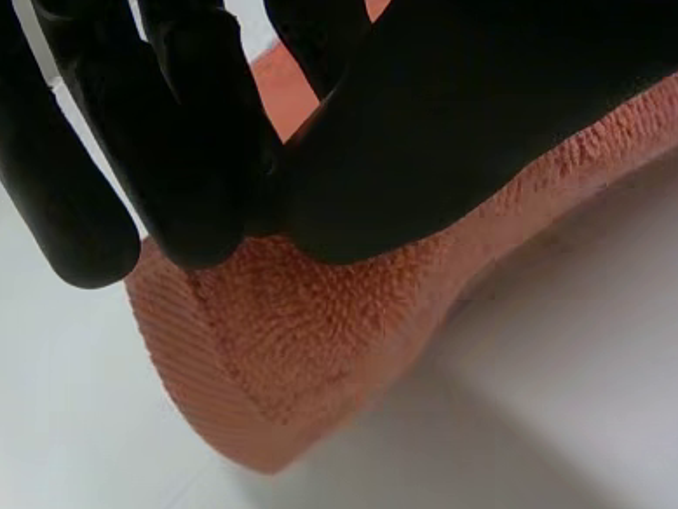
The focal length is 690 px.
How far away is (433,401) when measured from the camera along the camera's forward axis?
0.234 m

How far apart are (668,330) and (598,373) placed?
23 mm

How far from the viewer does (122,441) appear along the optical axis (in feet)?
1.034

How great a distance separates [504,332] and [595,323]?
0.093 ft

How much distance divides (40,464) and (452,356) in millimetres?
232

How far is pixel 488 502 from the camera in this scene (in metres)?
0.207

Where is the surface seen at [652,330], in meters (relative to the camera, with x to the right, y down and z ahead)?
(0.091, 0.022, 0.208)

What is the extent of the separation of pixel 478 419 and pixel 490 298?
43 millimetres

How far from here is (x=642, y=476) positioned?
0.190m

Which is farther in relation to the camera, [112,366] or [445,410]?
[112,366]

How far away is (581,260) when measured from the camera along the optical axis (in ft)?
0.761

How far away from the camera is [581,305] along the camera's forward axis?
223 mm

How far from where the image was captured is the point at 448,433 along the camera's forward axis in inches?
8.85

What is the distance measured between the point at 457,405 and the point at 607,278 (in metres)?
0.062

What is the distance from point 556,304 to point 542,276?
0.012 meters

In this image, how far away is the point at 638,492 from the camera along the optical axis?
0.188 meters

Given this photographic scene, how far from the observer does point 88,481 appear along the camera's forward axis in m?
0.314

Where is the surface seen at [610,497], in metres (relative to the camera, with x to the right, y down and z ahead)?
(0.073, 0.066, 0.190)

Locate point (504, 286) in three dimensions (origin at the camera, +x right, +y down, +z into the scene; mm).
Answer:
(57, 11, 242)

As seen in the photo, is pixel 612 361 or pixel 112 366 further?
pixel 112 366
